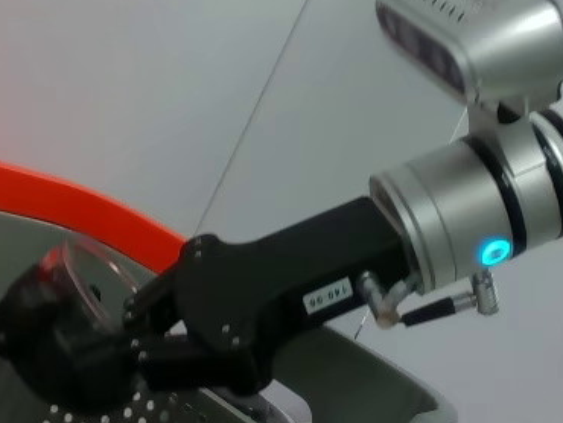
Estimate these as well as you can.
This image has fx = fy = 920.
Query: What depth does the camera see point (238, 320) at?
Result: 38 cm
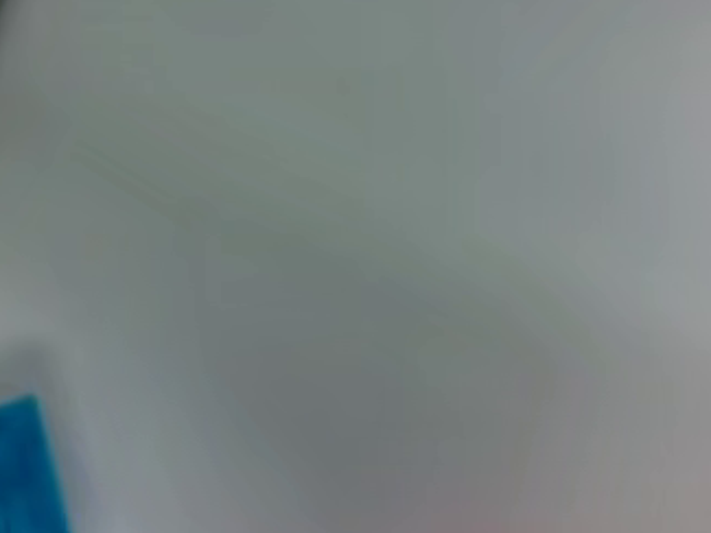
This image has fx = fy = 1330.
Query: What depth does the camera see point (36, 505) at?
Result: 19 cm
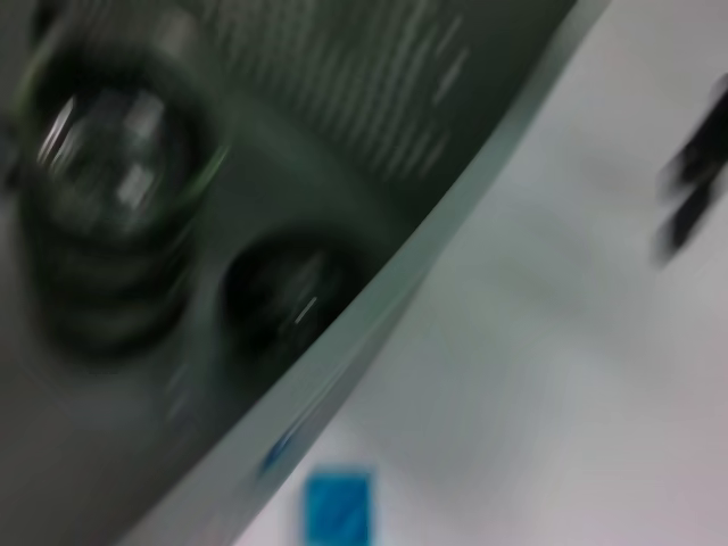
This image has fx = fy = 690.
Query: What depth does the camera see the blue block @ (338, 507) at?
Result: 32 cm
